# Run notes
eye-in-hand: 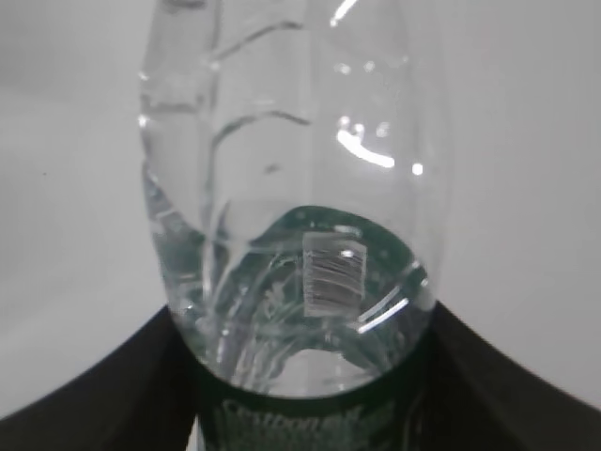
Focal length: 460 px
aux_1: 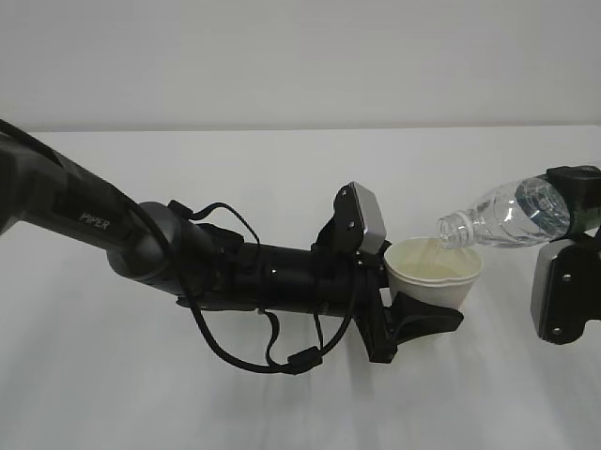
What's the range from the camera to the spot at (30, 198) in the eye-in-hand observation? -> about 245mm
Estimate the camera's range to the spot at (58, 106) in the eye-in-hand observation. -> about 258mm
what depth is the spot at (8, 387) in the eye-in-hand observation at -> about 245mm
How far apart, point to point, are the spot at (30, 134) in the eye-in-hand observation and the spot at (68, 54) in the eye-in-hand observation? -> about 53mm
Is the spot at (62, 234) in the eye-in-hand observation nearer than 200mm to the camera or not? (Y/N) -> N
